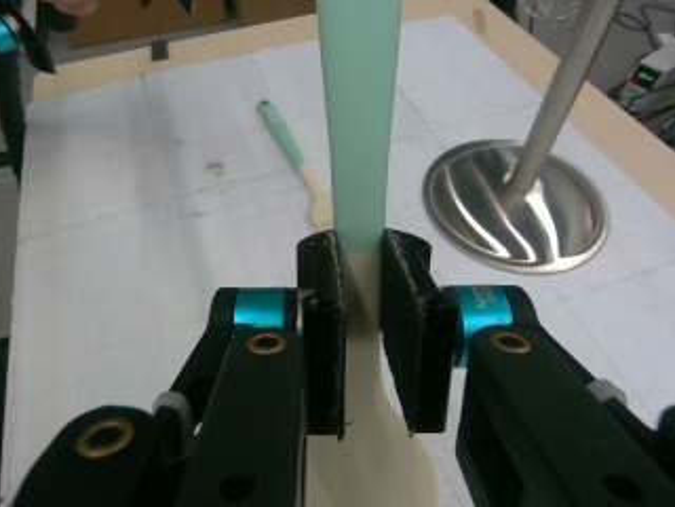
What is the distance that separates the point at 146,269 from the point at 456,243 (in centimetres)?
23.6

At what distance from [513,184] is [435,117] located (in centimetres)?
12.0

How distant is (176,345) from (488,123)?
344 millimetres

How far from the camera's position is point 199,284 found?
1.089ft

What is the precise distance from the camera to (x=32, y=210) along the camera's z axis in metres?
0.372

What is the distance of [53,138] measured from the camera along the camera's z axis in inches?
16.85

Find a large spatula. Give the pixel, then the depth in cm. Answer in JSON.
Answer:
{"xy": [361, 104], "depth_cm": 8.1}

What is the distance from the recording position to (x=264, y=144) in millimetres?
425

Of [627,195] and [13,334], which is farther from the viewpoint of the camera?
[627,195]

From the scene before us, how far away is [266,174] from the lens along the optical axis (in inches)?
15.77

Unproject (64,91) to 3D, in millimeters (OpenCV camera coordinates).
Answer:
(-298, -176, 481)

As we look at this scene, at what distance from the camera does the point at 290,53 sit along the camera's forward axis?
0.516 meters

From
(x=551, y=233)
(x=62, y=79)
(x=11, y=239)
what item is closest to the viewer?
(x=551, y=233)

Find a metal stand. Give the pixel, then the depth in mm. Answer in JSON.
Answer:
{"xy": [513, 208], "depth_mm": 369}

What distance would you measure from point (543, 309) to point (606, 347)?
1.73 inches

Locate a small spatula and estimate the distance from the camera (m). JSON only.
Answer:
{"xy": [298, 159], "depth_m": 0.407}

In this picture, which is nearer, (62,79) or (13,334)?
(13,334)

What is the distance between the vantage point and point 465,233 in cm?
35.8

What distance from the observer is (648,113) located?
142.1cm

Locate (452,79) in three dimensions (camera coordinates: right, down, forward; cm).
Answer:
(12.1, -18.4, 49.0)
